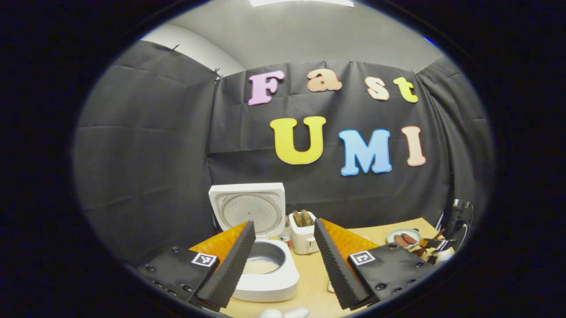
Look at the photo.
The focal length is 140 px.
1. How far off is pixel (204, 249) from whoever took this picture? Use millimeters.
76 millimeters
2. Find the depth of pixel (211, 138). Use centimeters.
106.4 centimeters
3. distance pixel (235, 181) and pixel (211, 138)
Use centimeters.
45.9 centimeters
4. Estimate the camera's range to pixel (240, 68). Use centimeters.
243.8 centimeters
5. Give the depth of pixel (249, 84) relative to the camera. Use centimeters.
105.3 centimeters
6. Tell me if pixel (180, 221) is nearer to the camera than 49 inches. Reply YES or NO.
YES
